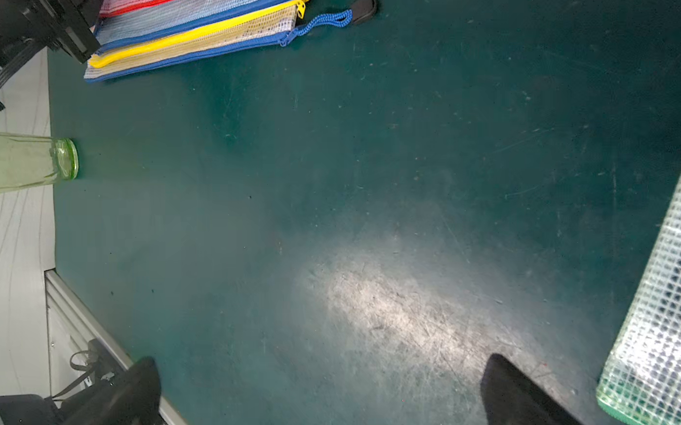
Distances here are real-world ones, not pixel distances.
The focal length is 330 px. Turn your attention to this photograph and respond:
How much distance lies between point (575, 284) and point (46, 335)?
0.85 meters

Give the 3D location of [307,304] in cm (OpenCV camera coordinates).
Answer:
(-2.8, 6.8, 26.5)

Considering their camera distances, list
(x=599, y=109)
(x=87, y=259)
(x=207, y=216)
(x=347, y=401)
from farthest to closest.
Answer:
(x=87, y=259) > (x=207, y=216) > (x=347, y=401) > (x=599, y=109)

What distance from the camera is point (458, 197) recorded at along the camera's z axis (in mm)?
197

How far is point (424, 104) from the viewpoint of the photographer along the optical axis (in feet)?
0.65

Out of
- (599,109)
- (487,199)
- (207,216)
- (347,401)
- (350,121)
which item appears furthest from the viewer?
(207,216)

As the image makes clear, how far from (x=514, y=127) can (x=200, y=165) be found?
0.26m

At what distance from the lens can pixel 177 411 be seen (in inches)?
15.38

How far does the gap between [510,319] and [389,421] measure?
0.367 ft

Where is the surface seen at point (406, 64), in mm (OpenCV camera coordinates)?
(39, -84, 200)

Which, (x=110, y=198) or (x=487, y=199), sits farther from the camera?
(x=110, y=198)

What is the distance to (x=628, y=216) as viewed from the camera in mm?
162

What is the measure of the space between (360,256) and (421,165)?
0.07m

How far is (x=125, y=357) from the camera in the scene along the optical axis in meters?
0.44

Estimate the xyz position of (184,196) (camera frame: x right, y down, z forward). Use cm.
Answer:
(-16.3, -1.6, 32.8)

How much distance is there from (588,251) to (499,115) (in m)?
0.07

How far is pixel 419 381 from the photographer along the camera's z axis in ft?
0.74

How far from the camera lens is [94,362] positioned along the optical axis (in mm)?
460

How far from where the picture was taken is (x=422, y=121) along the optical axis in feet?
0.66

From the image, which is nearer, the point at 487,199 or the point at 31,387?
the point at 487,199

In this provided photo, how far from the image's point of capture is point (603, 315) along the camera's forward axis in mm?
172

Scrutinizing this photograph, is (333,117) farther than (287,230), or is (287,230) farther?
(287,230)

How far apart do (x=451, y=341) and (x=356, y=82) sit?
164mm
